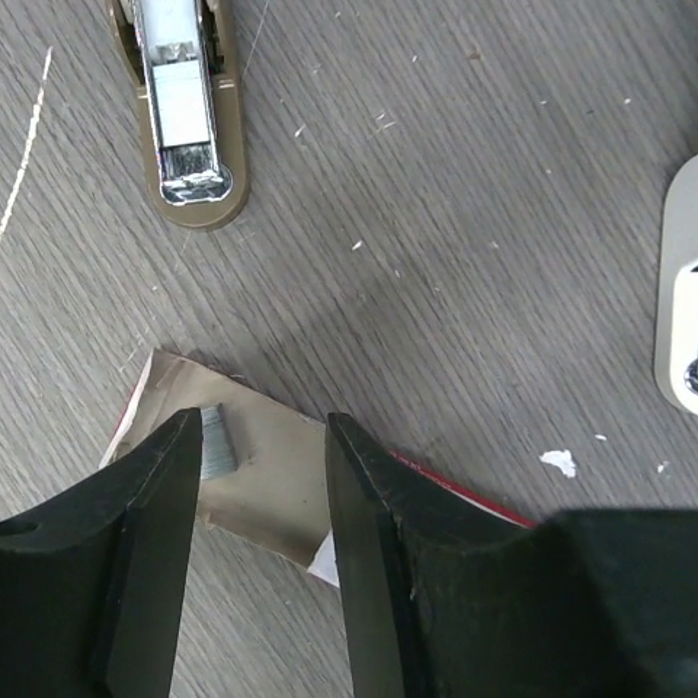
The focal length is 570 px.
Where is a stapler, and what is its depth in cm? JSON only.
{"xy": [179, 51], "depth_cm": 13.8}
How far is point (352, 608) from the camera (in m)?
0.103
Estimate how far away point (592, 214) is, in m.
0.151
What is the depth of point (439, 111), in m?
0.151
